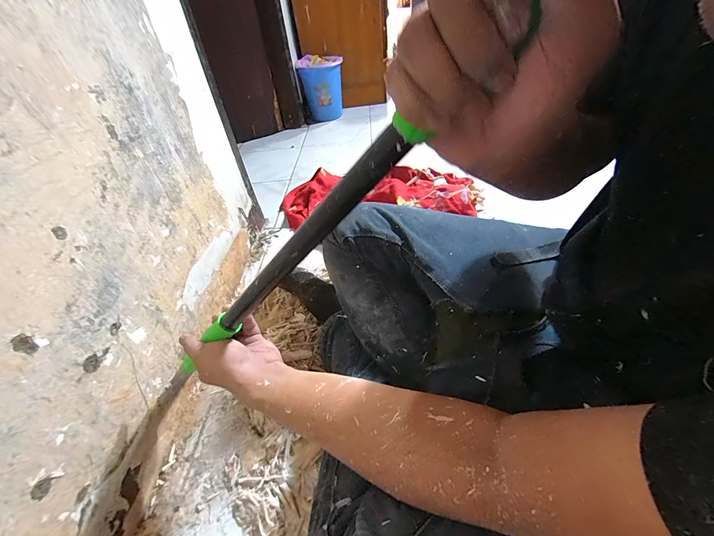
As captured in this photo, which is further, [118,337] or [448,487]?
[118,337]

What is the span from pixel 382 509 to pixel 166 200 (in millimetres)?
534

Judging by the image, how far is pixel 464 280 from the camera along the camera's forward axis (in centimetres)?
42.8

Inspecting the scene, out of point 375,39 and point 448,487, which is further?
point 375,39

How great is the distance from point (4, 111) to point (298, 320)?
1.560 feet

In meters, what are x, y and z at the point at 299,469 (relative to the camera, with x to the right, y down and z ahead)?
(-0.082, 0.289, 0.455)

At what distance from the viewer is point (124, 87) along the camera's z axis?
451 millimetres

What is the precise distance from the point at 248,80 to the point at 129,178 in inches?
46.98

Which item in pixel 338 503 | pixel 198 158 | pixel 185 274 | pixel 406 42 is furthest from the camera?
pixel 198 158

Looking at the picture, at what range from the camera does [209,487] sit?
0.455 metres

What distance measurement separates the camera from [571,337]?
341mm

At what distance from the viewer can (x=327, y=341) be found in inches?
21.41

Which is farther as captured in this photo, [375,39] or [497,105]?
[375,39]

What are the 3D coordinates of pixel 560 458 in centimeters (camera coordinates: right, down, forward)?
(12.1, 11.3, 18.8)

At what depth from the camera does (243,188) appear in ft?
2.745

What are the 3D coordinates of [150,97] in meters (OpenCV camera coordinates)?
(-0.330, -0.272, 0.508)

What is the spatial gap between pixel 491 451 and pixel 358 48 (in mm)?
1860

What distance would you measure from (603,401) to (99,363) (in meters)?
0.546

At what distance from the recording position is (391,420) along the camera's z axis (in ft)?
0.884

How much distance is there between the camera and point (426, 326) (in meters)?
0.430

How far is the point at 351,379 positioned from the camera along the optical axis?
1.086 feet

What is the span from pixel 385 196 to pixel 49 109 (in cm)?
71.6

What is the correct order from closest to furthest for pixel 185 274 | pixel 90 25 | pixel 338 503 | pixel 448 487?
pixel 448 487 → pixel 338 503 → pixel 90 25 → pixel 185 274
